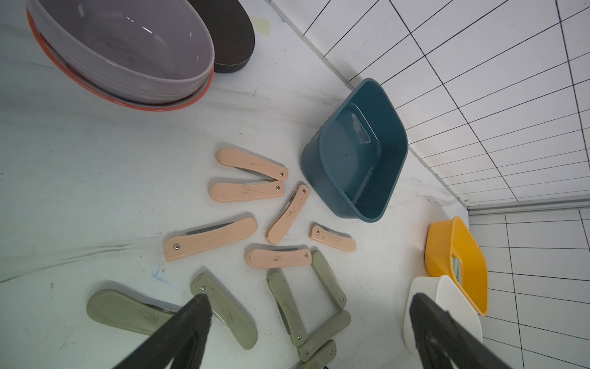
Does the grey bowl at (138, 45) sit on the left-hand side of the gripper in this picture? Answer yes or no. Yes.
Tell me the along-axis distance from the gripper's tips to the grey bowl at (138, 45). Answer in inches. 6.8 inches.
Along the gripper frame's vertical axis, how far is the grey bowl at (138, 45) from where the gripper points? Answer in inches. Up: 4.4 inches.
